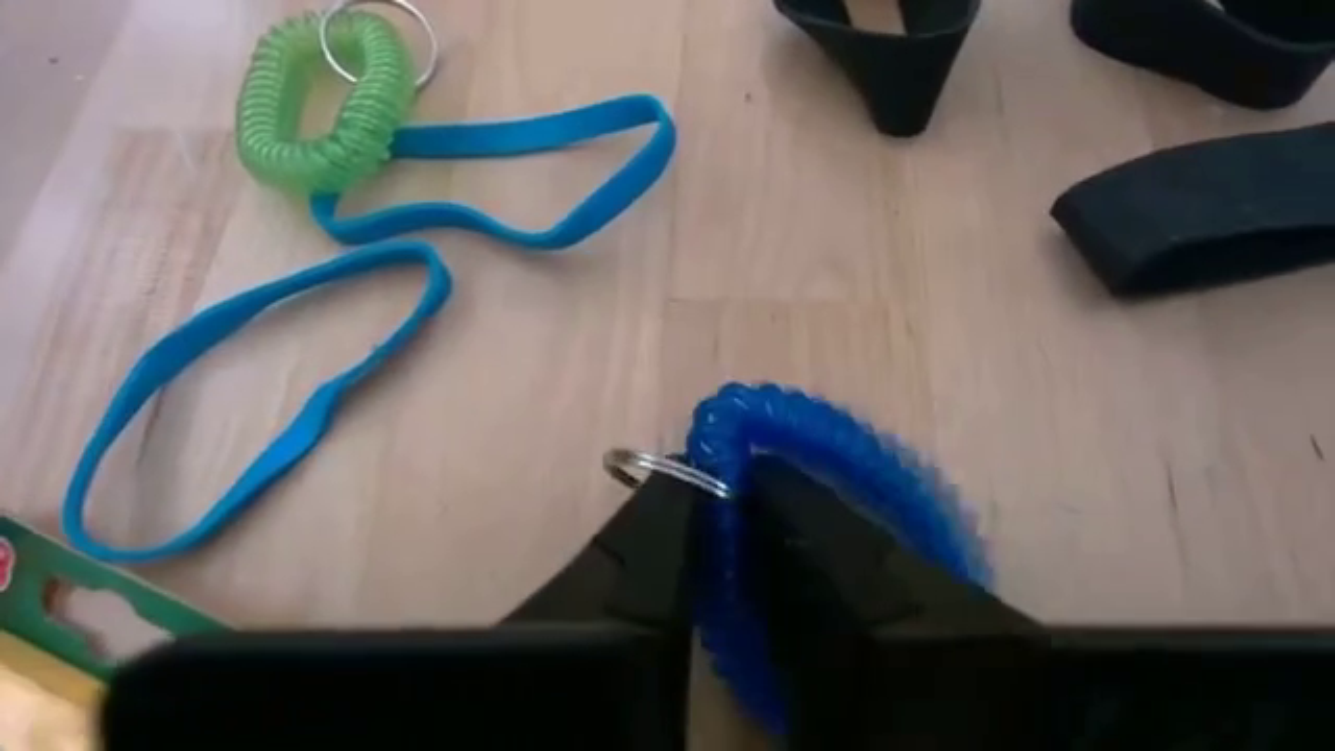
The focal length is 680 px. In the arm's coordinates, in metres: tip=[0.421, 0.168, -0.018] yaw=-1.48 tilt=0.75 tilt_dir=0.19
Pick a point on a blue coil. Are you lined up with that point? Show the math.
Blue coil: pixel (758, 418)
Where the gripper would land if lowered straight down: (730, 487)
Error right in the image ≈ 0.005 m
Error up in the image ≈ 0.009 m
Image right, in the arm's axes = (cos(yaw), sin(yaw)) = (cos(-1.48), sin(-1.48)) = (0.091, -0.996)
Image up, in the arm's axes = (-sin(yaw), cos(yaw)) = (0.996, 0.091)
Move = error right × image right + error up × image up = 0.005 × (0.091, -0.996) + 0.009 × (0.996, 0.091) = (0.009, -0.004) m
Target = tip + move = (0.421, 0.168) + (0.009, -0.004) = (0.430, 0.164) m
Distance to move = √(0.009² + (-0.004)²) = 0.010 m
Lined up (within 0.02 m)? 0.010 < 0.02, so yes
